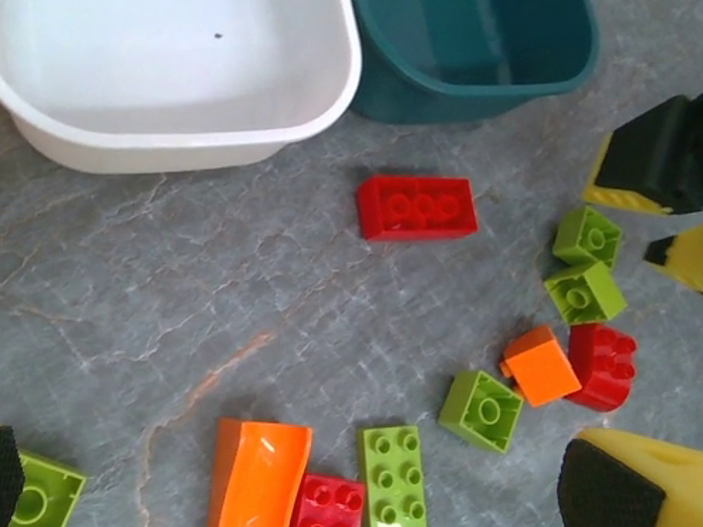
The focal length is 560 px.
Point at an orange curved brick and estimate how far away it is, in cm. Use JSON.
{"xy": [254, 495], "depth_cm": 23.5}
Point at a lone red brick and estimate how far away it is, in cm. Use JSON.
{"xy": [415, 206], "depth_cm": 30.7}
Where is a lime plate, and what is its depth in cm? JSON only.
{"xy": [394, 495], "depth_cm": 27.4}
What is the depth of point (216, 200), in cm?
28.7
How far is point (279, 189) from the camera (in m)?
0.301
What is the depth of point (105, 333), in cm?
25.3
